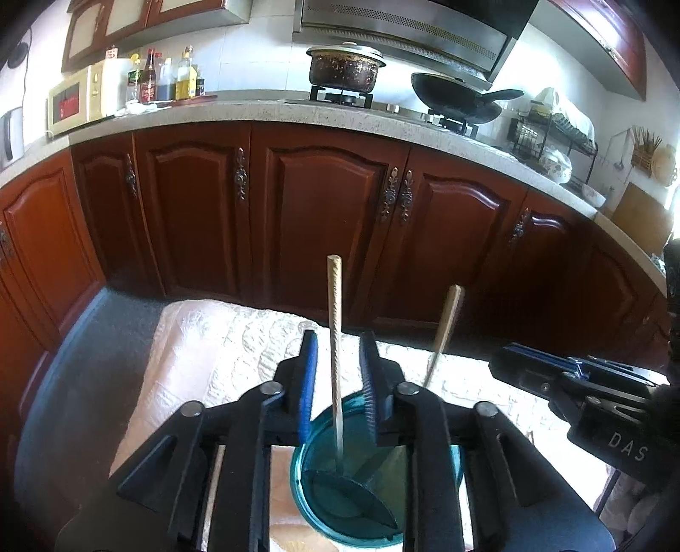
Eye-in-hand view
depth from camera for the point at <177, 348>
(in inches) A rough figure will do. approximately 11 inches
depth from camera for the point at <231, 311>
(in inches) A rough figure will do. approximately 12 inches
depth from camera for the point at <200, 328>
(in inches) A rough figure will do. approximately 11 inches
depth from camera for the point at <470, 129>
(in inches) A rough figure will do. approximately 30 inches
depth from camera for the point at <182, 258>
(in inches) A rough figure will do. approximately 31 inches
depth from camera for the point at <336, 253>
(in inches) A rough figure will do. approximately 30 inches
